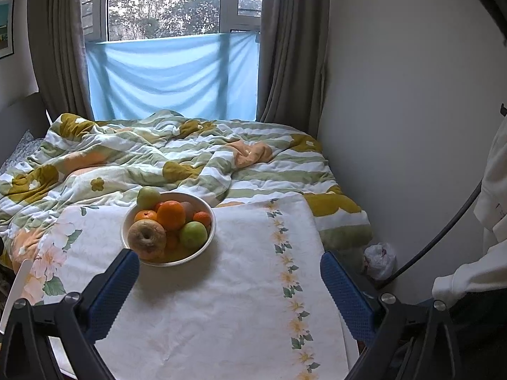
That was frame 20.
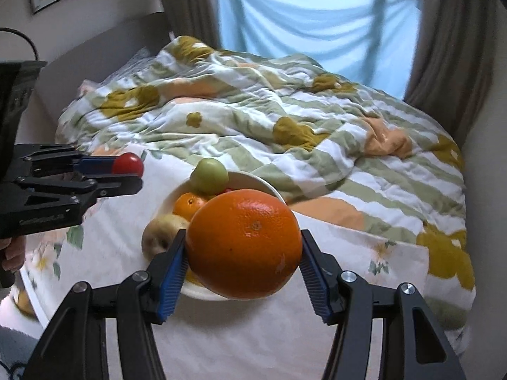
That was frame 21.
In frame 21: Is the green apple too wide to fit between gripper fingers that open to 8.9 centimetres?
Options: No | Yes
No
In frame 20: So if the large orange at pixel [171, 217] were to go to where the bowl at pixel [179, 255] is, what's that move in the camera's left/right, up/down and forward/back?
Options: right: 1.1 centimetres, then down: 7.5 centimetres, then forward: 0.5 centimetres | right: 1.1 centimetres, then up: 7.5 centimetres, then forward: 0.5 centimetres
right: 1.1 centimetres, then down: 7.5 centimetres, then forward: 0.5 centimetres
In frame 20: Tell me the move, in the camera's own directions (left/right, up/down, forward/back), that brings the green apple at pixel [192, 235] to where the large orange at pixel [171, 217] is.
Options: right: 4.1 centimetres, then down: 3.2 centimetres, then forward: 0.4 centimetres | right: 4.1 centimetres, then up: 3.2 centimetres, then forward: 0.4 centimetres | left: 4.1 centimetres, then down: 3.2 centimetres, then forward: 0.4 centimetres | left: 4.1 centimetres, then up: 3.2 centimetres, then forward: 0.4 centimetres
left: 4.1 centimetres, then up: 3.2 centimetres, then forward: 0.4 centimetres
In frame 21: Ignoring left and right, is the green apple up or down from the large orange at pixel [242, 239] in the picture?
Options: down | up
up
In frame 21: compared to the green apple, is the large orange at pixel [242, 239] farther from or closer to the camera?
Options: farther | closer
closer
